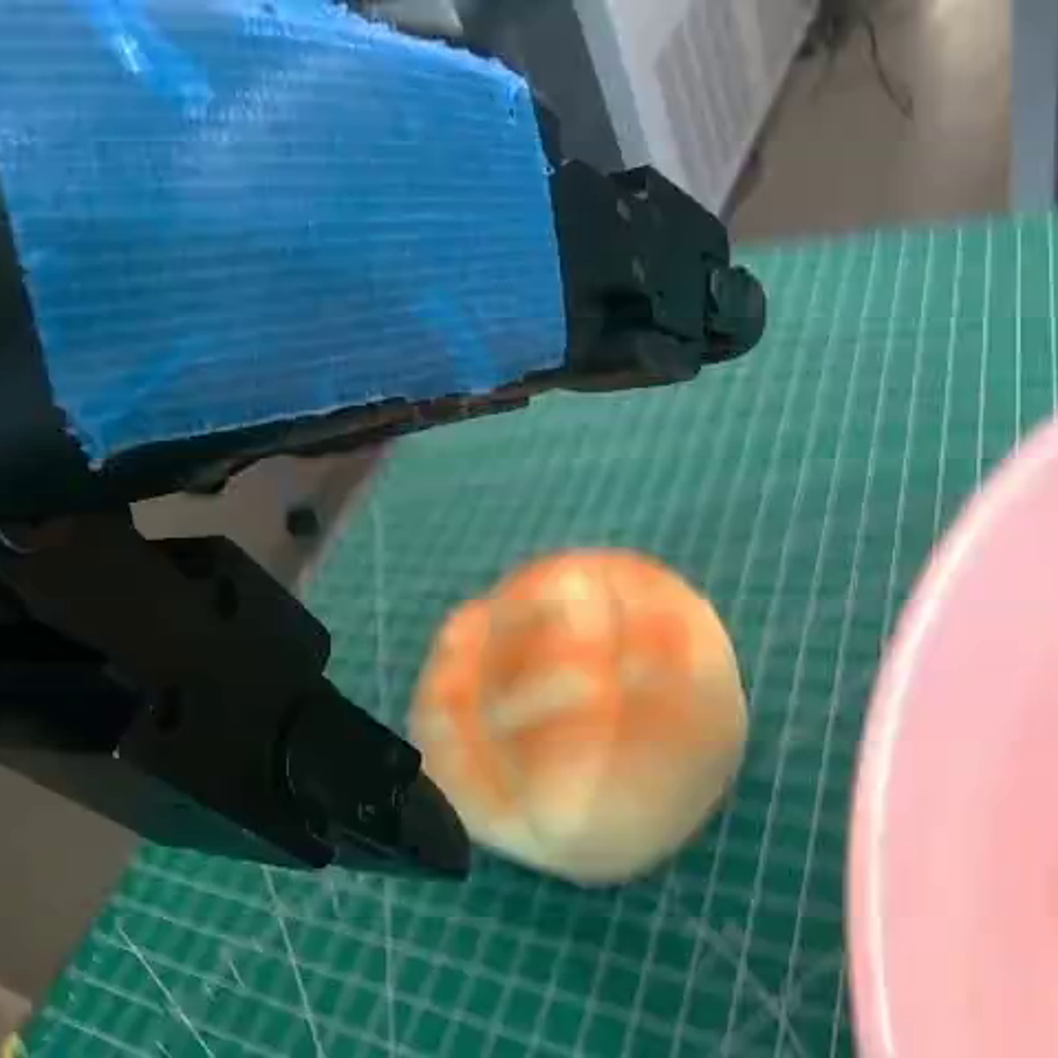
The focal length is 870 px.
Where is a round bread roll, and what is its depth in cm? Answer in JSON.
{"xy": [580, 710], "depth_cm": 17.5}
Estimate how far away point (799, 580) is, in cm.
23.3
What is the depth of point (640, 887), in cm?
19.0
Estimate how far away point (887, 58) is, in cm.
179.6
